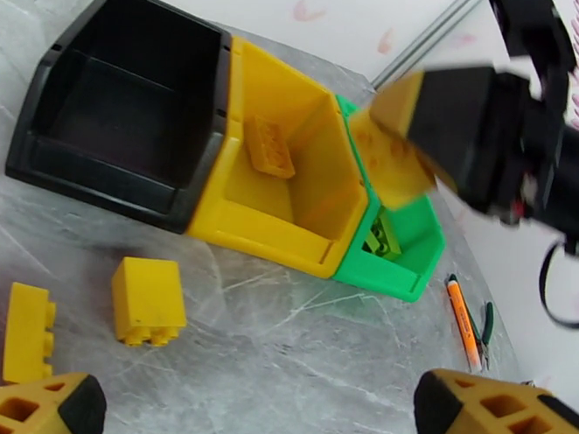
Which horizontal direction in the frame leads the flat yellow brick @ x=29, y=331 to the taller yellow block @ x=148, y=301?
right
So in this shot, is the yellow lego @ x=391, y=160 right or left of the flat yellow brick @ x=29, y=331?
right
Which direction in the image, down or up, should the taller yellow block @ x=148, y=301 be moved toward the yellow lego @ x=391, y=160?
up
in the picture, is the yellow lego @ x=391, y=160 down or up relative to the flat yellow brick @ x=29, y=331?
up
